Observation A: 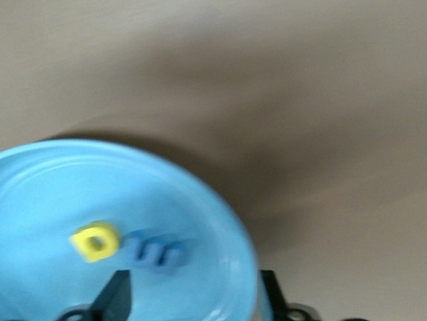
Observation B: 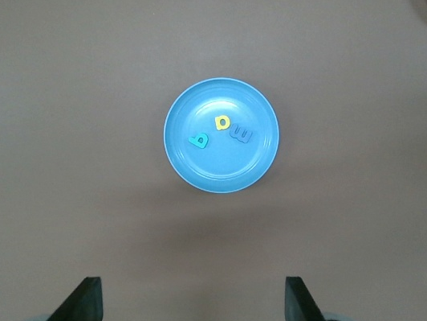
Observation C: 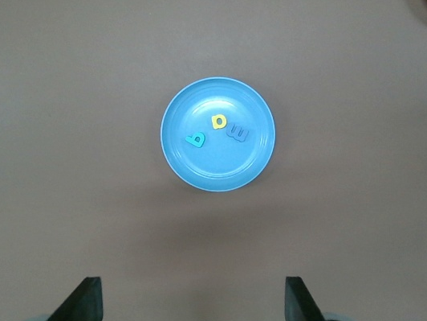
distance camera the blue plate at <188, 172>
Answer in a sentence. From the lens, the blue plate at <188, 172> is about 55.8 centimetres away.
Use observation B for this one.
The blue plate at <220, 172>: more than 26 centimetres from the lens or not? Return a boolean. true
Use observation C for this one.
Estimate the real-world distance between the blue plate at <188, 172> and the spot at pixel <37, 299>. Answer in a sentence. Going straight from the blue plate at <188, 172> to the spot at pixel <37, 299> covers 40.4 centimetres.
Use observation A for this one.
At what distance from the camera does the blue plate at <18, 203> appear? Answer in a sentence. The camera depth at the blue plate at <18, 203> is 18.7 centimetres.
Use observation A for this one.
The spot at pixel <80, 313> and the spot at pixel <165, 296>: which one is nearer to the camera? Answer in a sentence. Of the spot at pixel <80, 313> and the spot at pixel <165, 296>, nearest the camera position is the spot at pixel <80, 313>.
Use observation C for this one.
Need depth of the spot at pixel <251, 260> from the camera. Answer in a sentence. Seen from the camera, the spot at pixel <251, 260> lies at a depth of 59.9 centimetres.
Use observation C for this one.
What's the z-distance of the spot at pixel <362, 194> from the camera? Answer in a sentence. The range from the camera to the spot at pixel <362, 194> is 58.0 centimetres.
